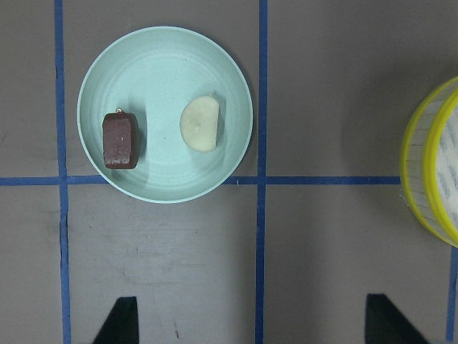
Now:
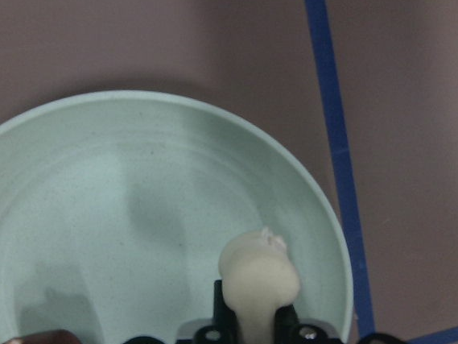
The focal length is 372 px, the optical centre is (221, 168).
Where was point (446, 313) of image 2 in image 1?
[300, 168]
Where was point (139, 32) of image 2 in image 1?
[192, 13]
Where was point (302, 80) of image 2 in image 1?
[252, 45]
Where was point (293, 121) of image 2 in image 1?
[245, 61]
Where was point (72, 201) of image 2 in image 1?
[150, 72]
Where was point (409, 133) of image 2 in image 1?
[294, 77]
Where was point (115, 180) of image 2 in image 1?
[168, 67]
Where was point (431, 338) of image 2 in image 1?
[291, 179]
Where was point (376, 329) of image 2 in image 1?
[266, 166]
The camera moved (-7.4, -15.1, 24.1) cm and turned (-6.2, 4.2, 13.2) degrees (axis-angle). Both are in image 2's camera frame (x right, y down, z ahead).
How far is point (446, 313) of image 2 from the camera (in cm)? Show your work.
In image 1: (300, 168)
Lens distortion: small
Without the rotation = (300, 168) rotated by (6.2, -4.2, -13.2) degrees = (266, 113)
Disparity in y = 113 - 313 = -200 px
Pixels from centre = 113 - 168 = -55 px
Depth = (focal length × move down - pixels from centre × move ahead) / disparity = (372 × (-15.1) - (-55) × 24.1) / (-200) = (-5617.2 - (-1325.5)) / (-200) = -4291.7 / (-200) = 21.5 cm
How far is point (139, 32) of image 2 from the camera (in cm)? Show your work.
In image 1: (192, 13)
Lens distortion: small
Without the rotation = (192, 13) rotated by (6.2, -4.2, -13.2) degrees = (120, -24)
Disparity in y = -24 - 32 = -56 px
Pixels from centre = -24 - 168 = -192 px
Depth = (focal length × move down - pixels from centre × move ahead) / disparity = (372 × (-15.1) - (-192) × 24.1) / (-56) = (-5617.2 - (-4627.2)) / (-56) = -990 / (-56) = 17.7 cm
